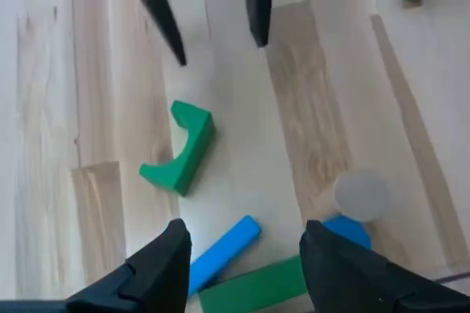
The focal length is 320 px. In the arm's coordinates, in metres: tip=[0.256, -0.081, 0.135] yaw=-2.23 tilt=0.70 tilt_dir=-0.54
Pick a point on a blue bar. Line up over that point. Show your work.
Blue bar: at (222, 252)
Spot straight below the gripper: (247, 269)
Offset right in the picture ≈ -0.015 m
Offset up in the picture ≈ 0.008 m
Picture right, in the arm's axes = (cos(yaw), sin(yaw)) = (cos(-2.23), sin(-2.23)) = (-0.612, -0.790)
Picture up, in the arm's axes = (-sin(yaw), cos(yaw)) = (0.790, -0.612)
Move = offset right · picture right + offset up · picture up = -0.015 · (-0.612, -0.790) + 0.008 · (0.790, -0.612) = (0.015, 0.007) m
Target = tip + move = (0.256, -0.081) + (0.015, 0.007) = (0.271, -0.074) m
Length of the move = √(0.015² + 0.007²) = 0.017 m
Lined up before the move (within 0.02 m)? 0.017 < 0.02, so yes
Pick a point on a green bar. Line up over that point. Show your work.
Green bar: at (252, 291)
Spot straight below the gripper: (247, 269)
Offset right in the picture ≈ 0.003 m
Offset up in the picture ≈ -0.015 m
Picture right, in the arm's axes = (cos(yaw), sin(yaw)) = (cos(-2.23), sin(-2.23)) = (-0.612, -0.790)
Picture up, in the arm's axes = (-sin(yaw), cos(yaw)) = (0.790, -0.612)
Move = offset right · picture right + offset up · picture up = 0.003 · (-0.612, -0.790) + (-0.015) · (0.790, -0.612) = (-0.014, 0.007) m
Target = tip + move = (0.256, -0.081) + (-0.014, 0.007) = (0.242, -0.074) m
Length of the move = √((-0.014)² + 0.007²) = 0.016 m
Lined up before the move (within 0.02 m)? 0.016 < 0.02, so yes
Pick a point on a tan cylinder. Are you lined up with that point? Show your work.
Tan cylinder: at (361, 194)
Spot straight below the gripper: (247, 269)
Offset right in the picture ≈ 0.063 m
Offset up in the picture ≈ 0.033 m
Picture right, in the arm's axes = (cos(yaw), sin(yaw)) = (cos(-2.23), sin(-2.23)) = (-0.612, -0.790)
Picture up, in the arm's axes = (-sin(yaw), cos(yaw)) = (0.790, -0.612)
Move = offset right · picture right + offset up · picture up = 0.063 · (-0.612, -0.790) + 0.033 · (0.790, -0.612) = (-0.012, -0.070) m
Target = tip + move = (0.256, -0.081) + (-0.012, -0.070) = (0.244, -0.151) m
Length of the move = √((-0.012)² + (-0.070)²) = 0.071 m
Lined up (within 0.02 m)? 0.071 ≥ 0.02, so no
